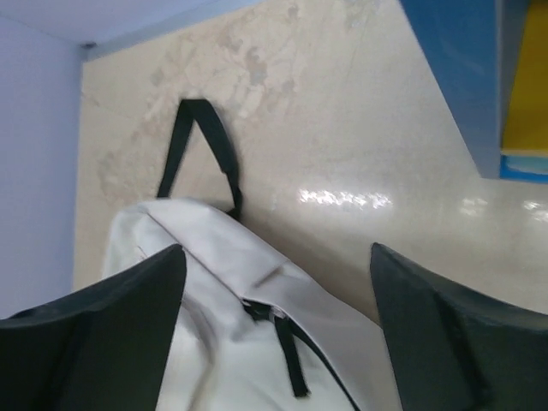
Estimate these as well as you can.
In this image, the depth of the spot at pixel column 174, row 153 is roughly 18.1in.
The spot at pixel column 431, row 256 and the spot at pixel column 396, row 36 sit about 7.8in from each other.
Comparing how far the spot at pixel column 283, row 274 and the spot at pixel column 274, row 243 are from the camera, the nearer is the spot at pixel column 283, row 274.
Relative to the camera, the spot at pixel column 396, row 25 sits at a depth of 11.8in.
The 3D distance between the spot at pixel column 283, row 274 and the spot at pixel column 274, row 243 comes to 3.8in.
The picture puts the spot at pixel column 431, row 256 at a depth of 11.2in.
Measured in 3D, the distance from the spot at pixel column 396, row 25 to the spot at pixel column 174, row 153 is 12.2in.
